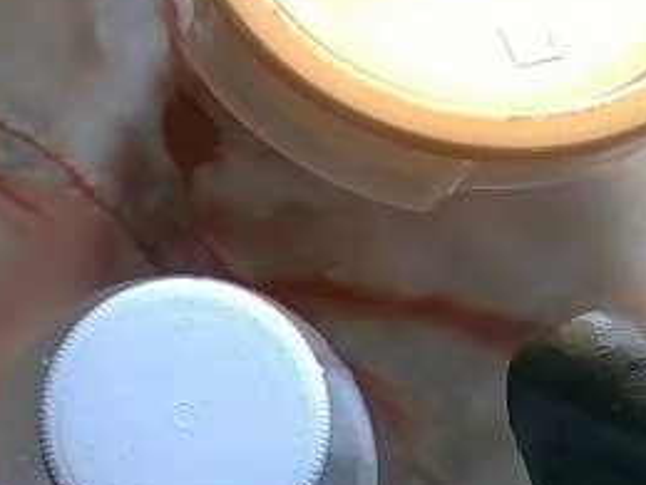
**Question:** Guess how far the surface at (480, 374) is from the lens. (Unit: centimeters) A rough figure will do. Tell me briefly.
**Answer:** Seen from the camera, the surface at (480, 374) lies at a depth of 24 centimeters.

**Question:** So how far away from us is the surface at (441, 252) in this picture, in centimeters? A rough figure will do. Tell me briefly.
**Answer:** The camera sees the surface at (441, 252) at a depth of 25 centimeters.

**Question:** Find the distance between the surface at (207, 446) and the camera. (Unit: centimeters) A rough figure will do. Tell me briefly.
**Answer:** Measured from the camera, the surface at (207, 446) is 10 centimeters away.

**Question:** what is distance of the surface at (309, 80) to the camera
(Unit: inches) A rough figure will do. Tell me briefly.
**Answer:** The distance between the lens and the surface at (309, 80) is 8 inches.

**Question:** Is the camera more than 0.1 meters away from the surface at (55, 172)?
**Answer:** Yes

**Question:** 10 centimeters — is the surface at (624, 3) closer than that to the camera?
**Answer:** No

